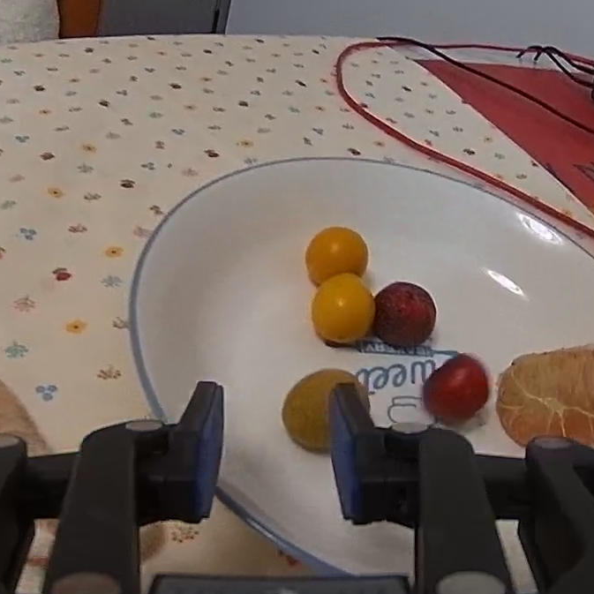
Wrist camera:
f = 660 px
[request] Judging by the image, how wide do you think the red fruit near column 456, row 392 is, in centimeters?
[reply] I'd estimate 2.4 centimeters.
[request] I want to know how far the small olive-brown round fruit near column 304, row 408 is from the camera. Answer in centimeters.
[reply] It's about 19.9 centimeters away.
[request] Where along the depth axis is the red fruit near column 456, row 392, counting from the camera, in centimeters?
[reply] Depth: 21.4 centimeters.
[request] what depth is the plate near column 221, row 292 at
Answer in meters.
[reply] Maybe 0.242 meters.
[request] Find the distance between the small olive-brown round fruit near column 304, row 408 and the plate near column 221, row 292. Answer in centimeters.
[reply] About 6.1 centimeters apart.
